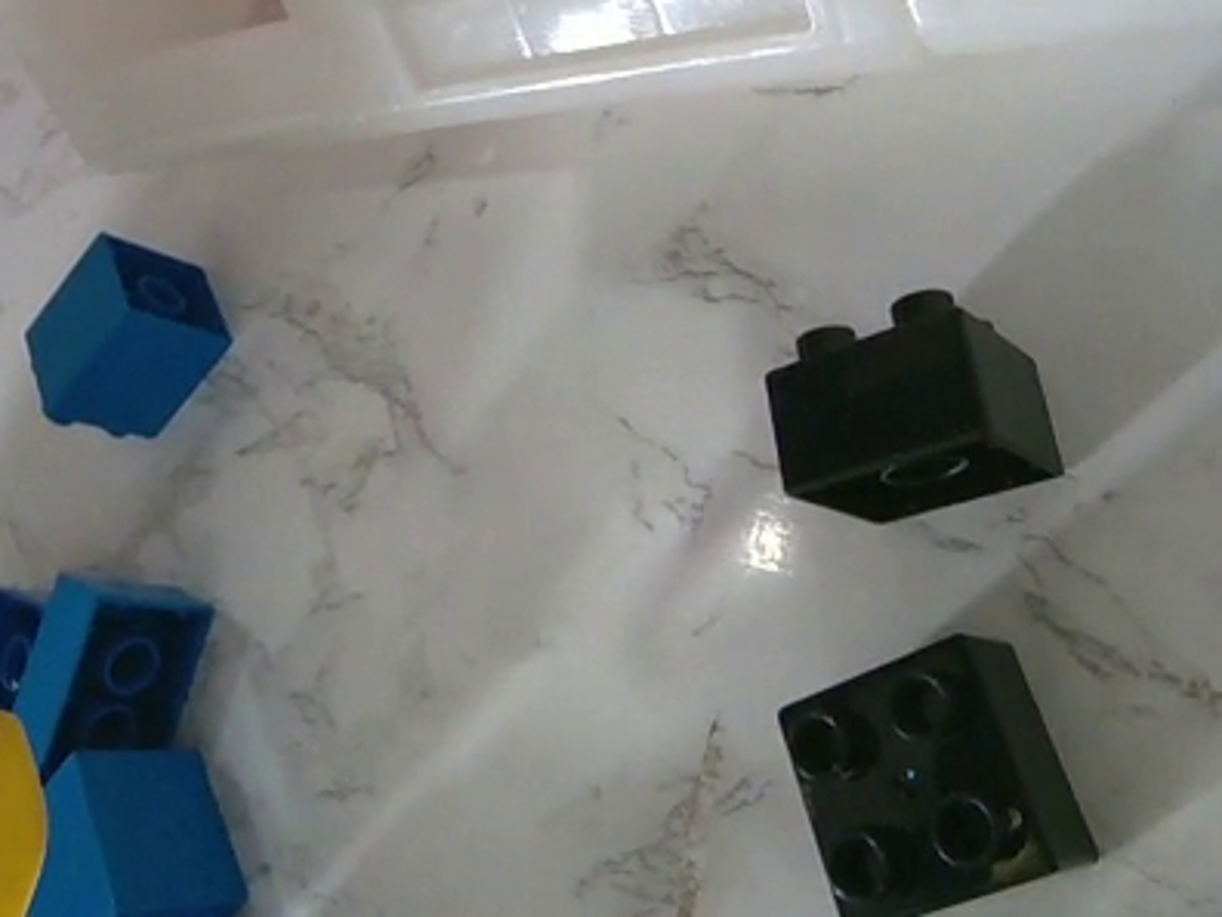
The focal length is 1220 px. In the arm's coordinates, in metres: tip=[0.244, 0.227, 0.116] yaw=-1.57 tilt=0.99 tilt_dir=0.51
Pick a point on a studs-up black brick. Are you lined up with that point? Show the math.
Studs-up black brick: pixel (933, 785)
Going straight down, the gripper lands at: (1024, 796)
Gap right in the image ≈ -0.012 m
Gap up in the image ≈ 0.001 m
Image right, in the arm's axes = (cos(yaw), sin(yaw)) = (cos(-1.57), sin(-1.57)) = (0.001, -1.000)
Image up, in the arm's axes = (-sin(yaw), cos(yaw)) = (1.000, 0.001)
Move = gap right · image right + gap up · image up = -0.012 · (0.001, -1.000) + 0.001 · (1.000, 0.001) = (0.001, 0.012) m
Goal = tip + move = (0.244, 0.227) + (0.001, 0.012) = (0.245, 0.239) m
Distance to move = √(0.001² + 0.012²) = 0.012 m
Lined up (within 0.02 m)? 0.012 < 0.02, so yes
